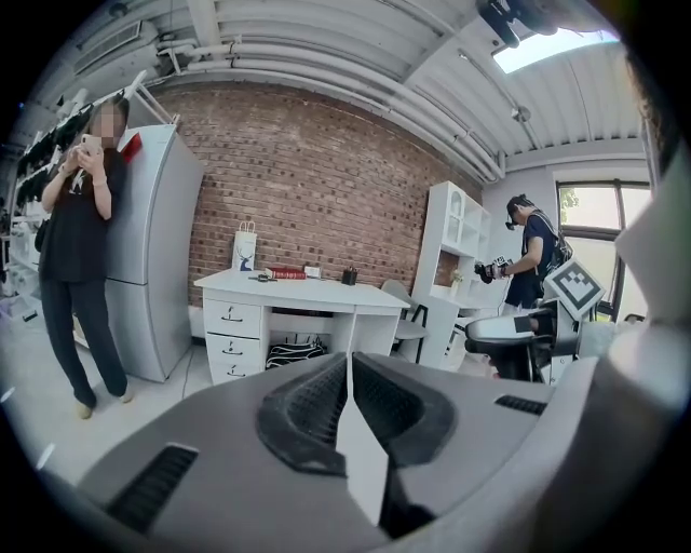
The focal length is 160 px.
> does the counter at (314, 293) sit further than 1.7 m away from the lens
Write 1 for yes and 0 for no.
0
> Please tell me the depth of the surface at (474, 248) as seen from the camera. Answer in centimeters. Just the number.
162.5
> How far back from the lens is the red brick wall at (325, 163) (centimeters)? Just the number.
123.6
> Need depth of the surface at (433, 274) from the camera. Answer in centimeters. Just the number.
143.2
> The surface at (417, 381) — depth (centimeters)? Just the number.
6.5
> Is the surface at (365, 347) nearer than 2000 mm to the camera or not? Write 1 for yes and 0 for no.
1
